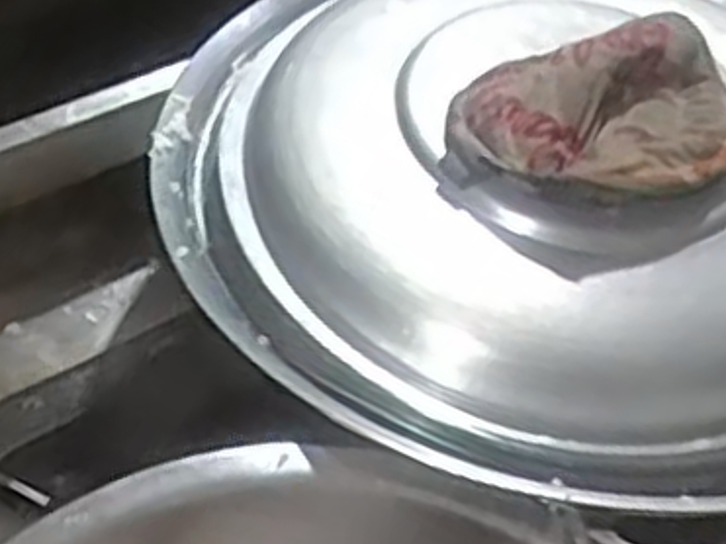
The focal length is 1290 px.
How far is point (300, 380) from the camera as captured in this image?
2.334 ft

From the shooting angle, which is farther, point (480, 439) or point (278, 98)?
point (278, 98)

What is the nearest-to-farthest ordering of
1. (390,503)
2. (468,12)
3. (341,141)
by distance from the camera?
(390,503) < (341,141) < (468,12)

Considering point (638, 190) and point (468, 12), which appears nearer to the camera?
point (638, 190)

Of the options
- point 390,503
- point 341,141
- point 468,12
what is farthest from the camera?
point 468,12

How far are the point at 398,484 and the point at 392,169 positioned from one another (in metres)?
0.186

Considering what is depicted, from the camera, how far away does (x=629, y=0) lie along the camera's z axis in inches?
35.20

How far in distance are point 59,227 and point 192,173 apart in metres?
0.156

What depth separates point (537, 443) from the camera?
689 millimetres

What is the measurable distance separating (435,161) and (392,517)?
0.210m

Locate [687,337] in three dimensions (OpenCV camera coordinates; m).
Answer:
(0.176, 0.036, 0.699)

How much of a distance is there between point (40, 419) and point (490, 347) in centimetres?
34.7

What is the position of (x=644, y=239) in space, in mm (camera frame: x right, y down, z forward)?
(159, -18, 730)

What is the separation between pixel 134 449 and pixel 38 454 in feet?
0.208

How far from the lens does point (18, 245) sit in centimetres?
92.3

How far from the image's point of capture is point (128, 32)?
1.197 metres

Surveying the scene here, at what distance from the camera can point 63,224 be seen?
3.112 feet

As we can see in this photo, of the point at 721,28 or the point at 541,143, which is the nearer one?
the point at 541,143

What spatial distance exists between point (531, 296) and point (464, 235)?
54mm

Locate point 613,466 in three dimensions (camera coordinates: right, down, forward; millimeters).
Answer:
(135, 105, 696)

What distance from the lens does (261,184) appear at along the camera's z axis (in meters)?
0.772

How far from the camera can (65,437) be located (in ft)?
2.856

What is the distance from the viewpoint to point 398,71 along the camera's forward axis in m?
0.823
